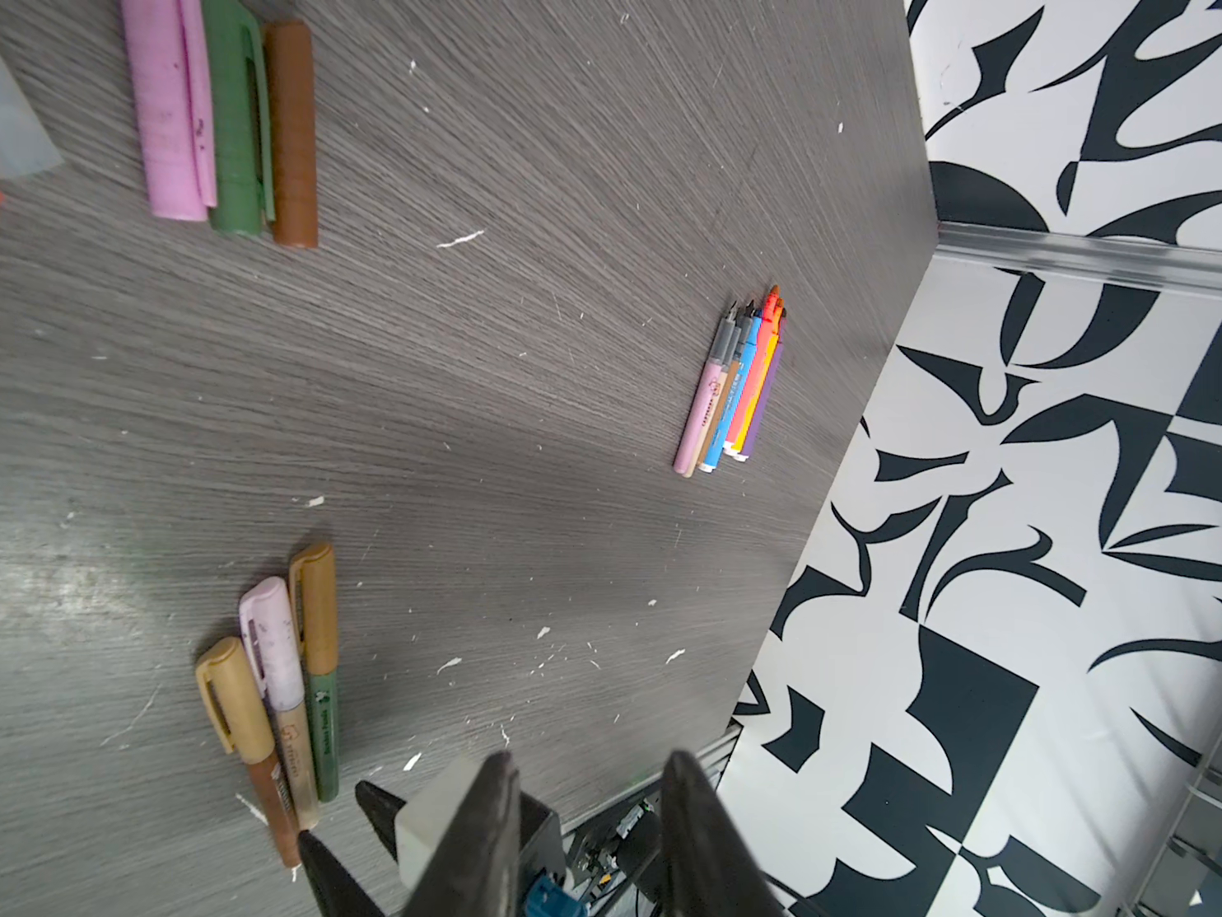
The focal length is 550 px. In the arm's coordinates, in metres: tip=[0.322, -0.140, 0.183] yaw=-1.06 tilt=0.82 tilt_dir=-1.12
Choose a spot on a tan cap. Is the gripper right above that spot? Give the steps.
Tan cap: pixel (223, 674)
Spot straight below the gripper: (232, 461)
Offset right in the image ≈ -0.027 m
Offset up in the image ≈ -0.072 m
Image right, in the arm's axes = (cos(yaw), sin(yaw)) = (cos(-1.06), sin(-1.06)) = (0.489, -0.872)
Image up, in the arm's axes = (-sin(yaw), cos(yaw)) = (0.872, 0.489)
Move = offset right × image right + offset up × image up = -0.027 × (0.489, -0.872) + (-0.072) × (0.872, 0.489) = (-0.076, -0.012) m
Goal = tip + move = (0.322, -0.140) + (-0.076, -0.012) = (0.246, -0.152) m
Distance to move = √((-0.076)² + (-0.012)²) = 0.077 m
Lined up (within 0.02 m)? 0.077 ≥ 0.02, so no
